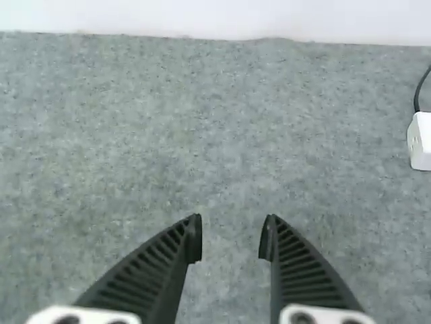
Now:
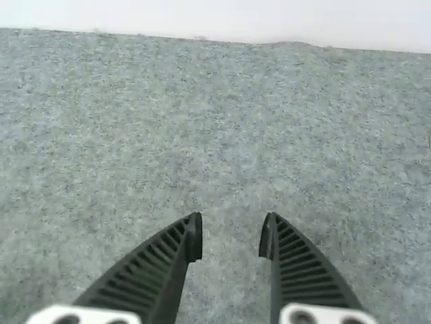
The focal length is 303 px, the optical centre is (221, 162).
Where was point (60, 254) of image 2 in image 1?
[53, 257]
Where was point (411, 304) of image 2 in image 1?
[385, 291]
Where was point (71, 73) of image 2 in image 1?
[56, 77]
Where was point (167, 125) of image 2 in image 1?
[153, 127]
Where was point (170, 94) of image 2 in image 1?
[155, 94]
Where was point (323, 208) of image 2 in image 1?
[304, 203]
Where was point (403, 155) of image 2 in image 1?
[380, 149]
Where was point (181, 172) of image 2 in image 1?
[168, 173]
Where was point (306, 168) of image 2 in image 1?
[287, 165]
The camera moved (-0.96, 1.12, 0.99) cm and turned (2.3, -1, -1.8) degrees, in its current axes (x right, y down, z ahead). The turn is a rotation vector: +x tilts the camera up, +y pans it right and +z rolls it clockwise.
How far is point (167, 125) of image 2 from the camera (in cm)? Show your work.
In image 1: (153, 127)
Lens distortion: small
Without the rotation = (153, 127) rotated by (-2.3, 1, 1.8) degrees = (160, 137)
Disparity in y = 137 - 125 = 12 px
Pixels from centre = 137 - 162 = -25 px
Depth = (focal length * move down - pixels from centre * move ahead) / disparity = (303 * 1.12 - (-25) * 0.99) / 12 = (339.36 - (-24.75)) / 12 = 364.11 / 12 = 30.3 cm
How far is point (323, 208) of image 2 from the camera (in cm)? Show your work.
In image 1: (304, 203)
Lens distortion: small
Without the rotation = (304, 203) rotated by (-2.3, 1, 1.8) degrees = (309, 218)
Disparity in x = 309 - 323 = -14 px
Pixels from centre = 309 - 221 = 88 px
Depth = (focal length * move right - pixels from centre * move ahead) / disparity = (303 * (-0.96) - 88 * 0.99) / (-14) = (-290.88 - 87.12) / (-14) = -378 / (-14) = 27.0 cm
